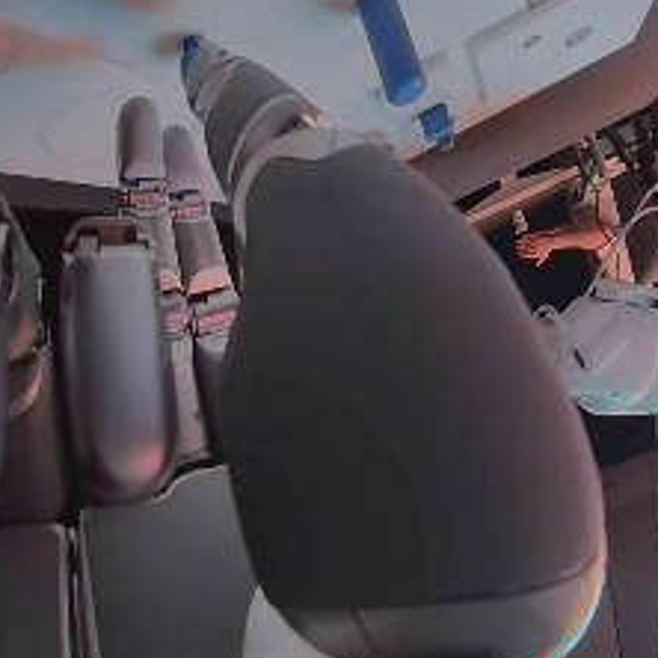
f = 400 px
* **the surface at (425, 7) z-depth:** 0.17 m
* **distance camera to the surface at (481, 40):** 0.21 m
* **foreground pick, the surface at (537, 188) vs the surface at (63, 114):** the surface at (63, 114)
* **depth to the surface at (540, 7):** 0.18 m
